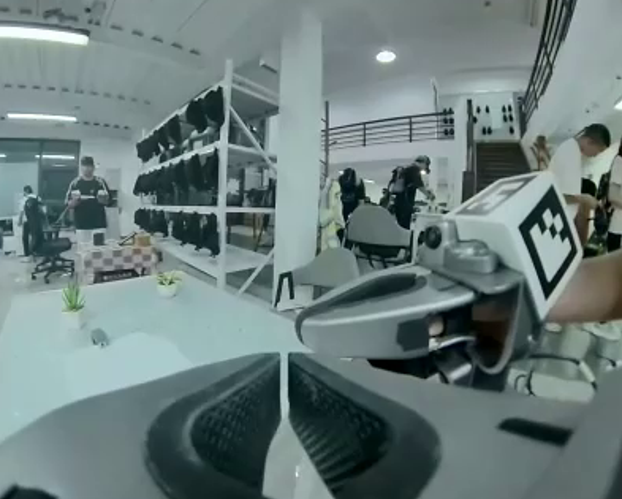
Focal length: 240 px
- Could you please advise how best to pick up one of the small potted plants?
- Grip it gently by the sides of its pot and keep it upright, so the leaves aren't crushed.
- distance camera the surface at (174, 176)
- Approx. 171.1 cm.
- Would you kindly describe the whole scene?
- This is a bright, busy indoor workspace with a pale table in the foreground holding two small potted plants. Behind it are a white shelving unit full of dark items, some chairs and several people standing around. A staircase and a railed upper level are visible towards the back right, and parts of a gripper fill the bottom of the view.
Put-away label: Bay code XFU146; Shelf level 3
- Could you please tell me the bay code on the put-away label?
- The bay code is XFU146.
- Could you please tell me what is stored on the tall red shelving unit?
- The tall shelving unit is actually white rather than red, and it holds rows of dark items.
